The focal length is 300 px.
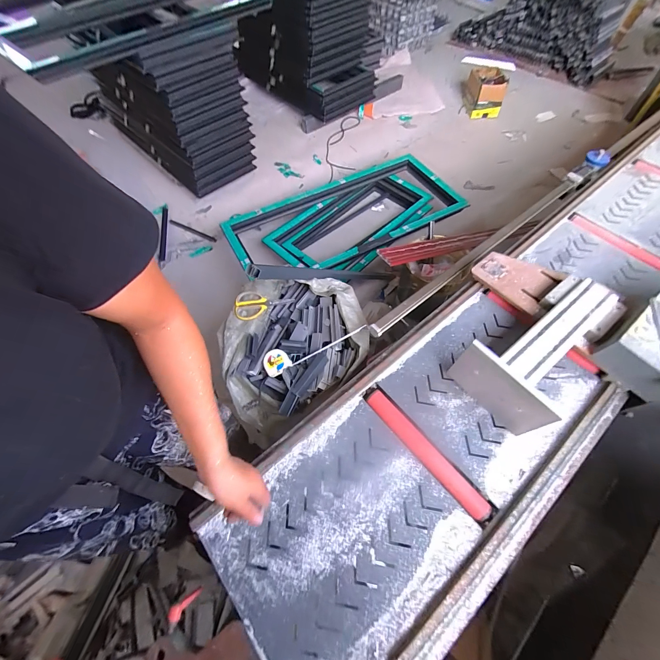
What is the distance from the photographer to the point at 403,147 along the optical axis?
2485 mm

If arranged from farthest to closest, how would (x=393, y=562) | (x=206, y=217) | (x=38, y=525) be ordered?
(x=206, y=217) → (x=393, y=562) → (x=38, y=525)

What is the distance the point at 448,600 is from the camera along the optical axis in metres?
0.489

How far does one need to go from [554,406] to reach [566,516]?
107.0cm

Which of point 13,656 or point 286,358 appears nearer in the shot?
point 286,358

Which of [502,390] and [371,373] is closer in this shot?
[502,390]

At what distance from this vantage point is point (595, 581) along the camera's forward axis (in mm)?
940

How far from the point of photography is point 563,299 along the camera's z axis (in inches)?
27.69

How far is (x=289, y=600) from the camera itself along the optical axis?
50.8 cm

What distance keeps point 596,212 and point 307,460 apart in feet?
3.786

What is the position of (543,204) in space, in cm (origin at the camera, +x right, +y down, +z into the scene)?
(73.9, -43.6, 104.0)

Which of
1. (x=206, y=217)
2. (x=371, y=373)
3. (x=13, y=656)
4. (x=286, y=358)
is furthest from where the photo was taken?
(x=206, y=217)

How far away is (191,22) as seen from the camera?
178.4 cm

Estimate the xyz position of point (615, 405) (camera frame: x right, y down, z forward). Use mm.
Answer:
(630, 166, 662)

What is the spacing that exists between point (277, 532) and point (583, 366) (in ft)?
2.512

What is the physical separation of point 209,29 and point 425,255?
190.2cm

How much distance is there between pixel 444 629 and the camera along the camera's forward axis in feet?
1.593

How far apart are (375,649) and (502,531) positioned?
285 millimetres

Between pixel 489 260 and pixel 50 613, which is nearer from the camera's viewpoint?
pixel 489 260

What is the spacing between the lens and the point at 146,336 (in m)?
0.360

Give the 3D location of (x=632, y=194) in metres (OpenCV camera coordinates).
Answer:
(1.024, -0.460, 1.015)

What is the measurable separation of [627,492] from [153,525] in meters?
1.484

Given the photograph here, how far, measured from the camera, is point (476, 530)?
55.0cm
